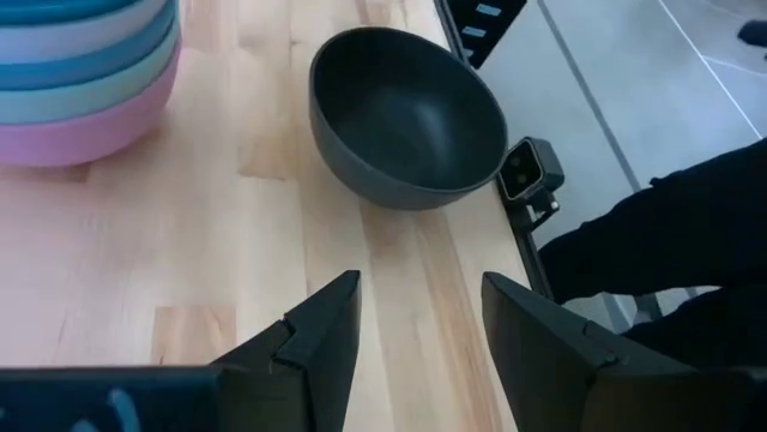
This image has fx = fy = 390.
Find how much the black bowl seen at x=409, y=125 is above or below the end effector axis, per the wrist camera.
0.018 m up.

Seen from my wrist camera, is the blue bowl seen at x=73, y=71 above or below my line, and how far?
Moving 0.059 m up aligns it.

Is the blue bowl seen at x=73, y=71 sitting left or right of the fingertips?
Left, that's it.

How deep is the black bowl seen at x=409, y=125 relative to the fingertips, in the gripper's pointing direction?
Approx. 0.239 m.

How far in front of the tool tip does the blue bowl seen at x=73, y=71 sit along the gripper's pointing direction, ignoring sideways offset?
Approximately 0.075 m.

